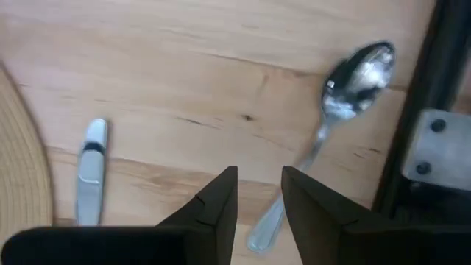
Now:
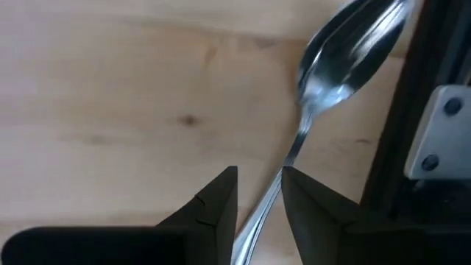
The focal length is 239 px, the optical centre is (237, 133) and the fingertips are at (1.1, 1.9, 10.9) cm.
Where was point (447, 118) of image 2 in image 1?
[435, 135]
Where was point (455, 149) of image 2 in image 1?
[445, 160]
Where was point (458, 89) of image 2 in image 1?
[441, 113]
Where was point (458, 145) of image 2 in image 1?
[447, 157]
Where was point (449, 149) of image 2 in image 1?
[439, 159]
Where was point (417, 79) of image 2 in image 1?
[412, 105]
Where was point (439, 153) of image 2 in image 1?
[431, 162]
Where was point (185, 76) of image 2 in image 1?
[248, 91]
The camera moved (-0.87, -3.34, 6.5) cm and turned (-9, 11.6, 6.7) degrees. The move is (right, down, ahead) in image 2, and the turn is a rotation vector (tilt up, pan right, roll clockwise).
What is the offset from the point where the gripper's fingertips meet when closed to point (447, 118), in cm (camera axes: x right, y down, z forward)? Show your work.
In image 1: (435, 135)
Lens distortion: small
Corrected for the turn = (435, 135) rotated by (9, -11.6, -6.7) degrees = (364, 81)
Parallax in x = 364 - 447 = -83 px
Pixels from centre = 364 - 237 = 127 px
Depth = (focal length * move right - pixels from centre * move ahead) / parallax = (239 * (-0.87) - 127 * 6.5) / (-83) = (-207.93 - 825.5) / (-83) = -1033.43 / (-83) = 12.5 cm
Right of the camera: about 11.2 cm
Down from the camera: about -0.8 cm
From the fingertips = (right, down, depth) - fingertips = (11.2, -0.8, 12.5) - (1.1, 1.9, 10.9) = (10.1, -2.7, 1.6) cm
Would the fingertips close on that exact spot? no
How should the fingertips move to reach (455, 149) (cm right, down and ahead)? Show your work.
In image 1: (445, 160)
Lens distortion: small
Corrected for the turn = (445, 160) rotated by (9, -11.6, -6.7) degrees = (372, 103)
Parallax in x = 372 - 455 = -83 px
Pixels from centre = 372 - 237 = 135 px
Depth = (focal length * move right - pixels from centre * move ahead) / parallax = (239 * (-0.87) - 135 * 6.5) / (-83) = (-207.93 - 877.5) / (-83) = -1085.43 / (-83) = 13.1 cm
Right of the camera: about 12.1 cm
Down from the camera: about 0.9 cm
From the fingertips = (right, down, depth) - fingertips = (12.1, 0.9, 13.1) - (1.1, 1.9, 10.9) = (11.0, -1.0, 2.2) cm
Would the fingertips close on that exact spot? no
